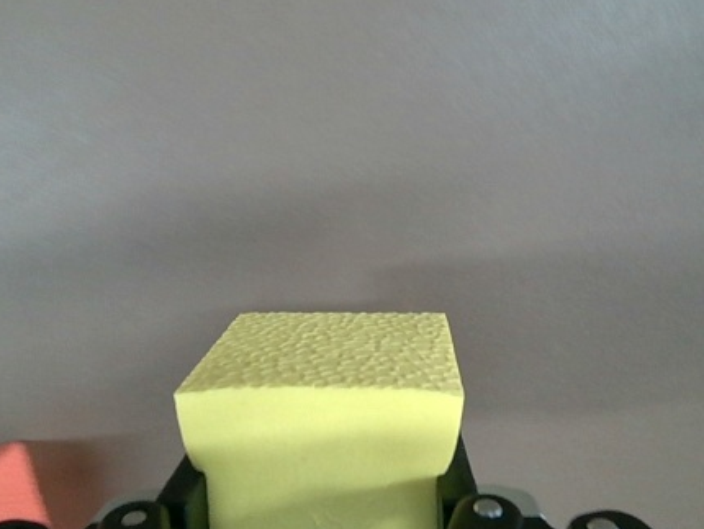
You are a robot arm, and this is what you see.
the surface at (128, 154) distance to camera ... 239 mm.
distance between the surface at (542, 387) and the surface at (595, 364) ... 22 mm.
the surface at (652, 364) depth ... 243 mm.
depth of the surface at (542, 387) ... 248 mm.
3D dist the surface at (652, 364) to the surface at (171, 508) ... 191 mm.
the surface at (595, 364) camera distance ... 244 mm.
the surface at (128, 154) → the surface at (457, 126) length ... 124 mm.
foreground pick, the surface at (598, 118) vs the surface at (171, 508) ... The surface at (171, 508).
